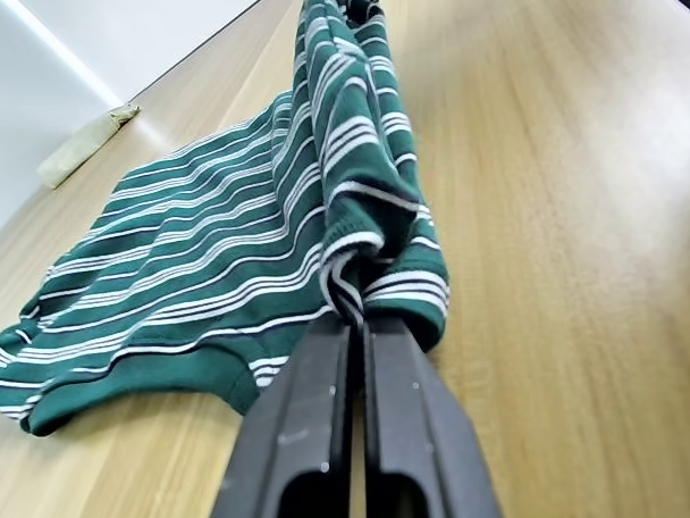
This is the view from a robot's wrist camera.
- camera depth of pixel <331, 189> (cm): 9
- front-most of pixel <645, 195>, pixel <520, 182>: pixel <645, 195>
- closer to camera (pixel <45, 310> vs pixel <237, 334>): pixel <237, 334>
